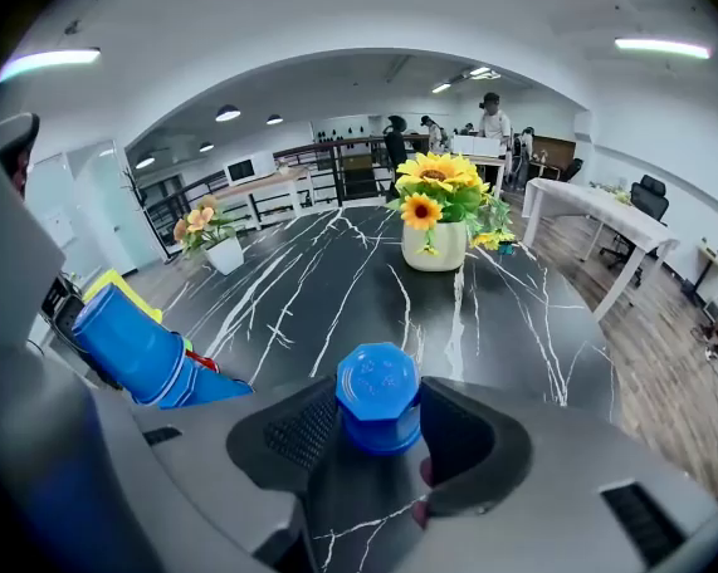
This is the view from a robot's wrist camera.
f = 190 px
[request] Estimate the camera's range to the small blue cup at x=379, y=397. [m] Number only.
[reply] 0.090
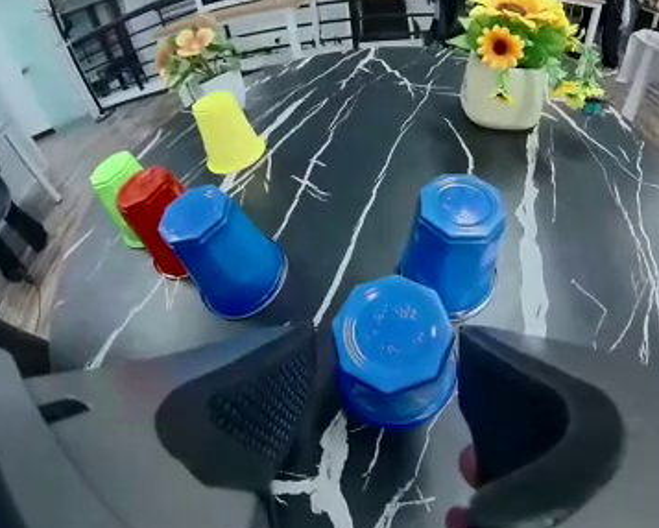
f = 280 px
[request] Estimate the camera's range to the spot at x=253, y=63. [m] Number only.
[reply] 2.464
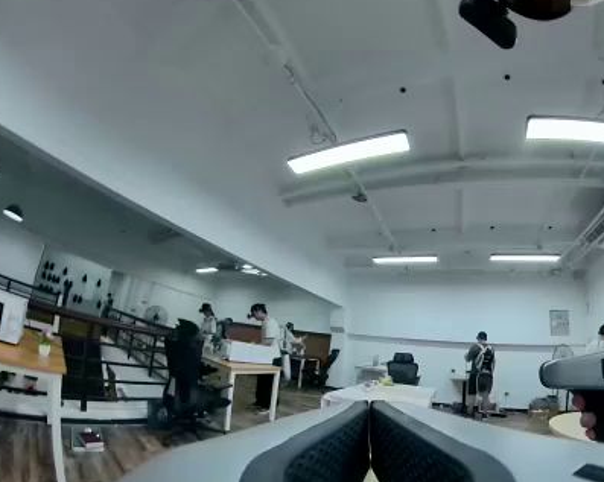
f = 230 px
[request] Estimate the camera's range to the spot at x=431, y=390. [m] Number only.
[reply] 1.980
